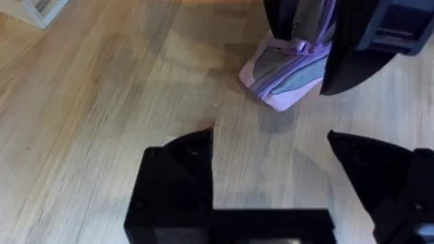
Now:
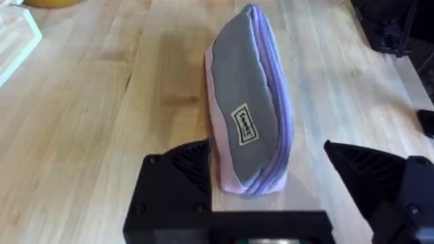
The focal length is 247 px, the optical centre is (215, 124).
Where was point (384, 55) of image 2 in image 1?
out of view
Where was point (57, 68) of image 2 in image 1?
out of view
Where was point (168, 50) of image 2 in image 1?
out of view
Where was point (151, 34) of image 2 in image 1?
out of view
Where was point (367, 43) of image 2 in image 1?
out of view
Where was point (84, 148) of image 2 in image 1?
[143, 42]
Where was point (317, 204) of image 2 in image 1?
[333, 126]
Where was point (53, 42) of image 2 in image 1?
out of view
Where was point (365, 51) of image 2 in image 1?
out of view
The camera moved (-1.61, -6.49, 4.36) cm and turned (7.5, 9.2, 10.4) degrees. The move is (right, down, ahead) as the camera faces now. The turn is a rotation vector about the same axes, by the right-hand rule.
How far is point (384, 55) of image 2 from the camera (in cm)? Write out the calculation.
Match in image 1: out of view, so can't triangulate
Estimated depth ≈ 40.2 cm
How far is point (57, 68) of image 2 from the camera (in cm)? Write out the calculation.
Match in image 1: out of view, so can't triangulate
Estimated depth ≈ 29.8 cm
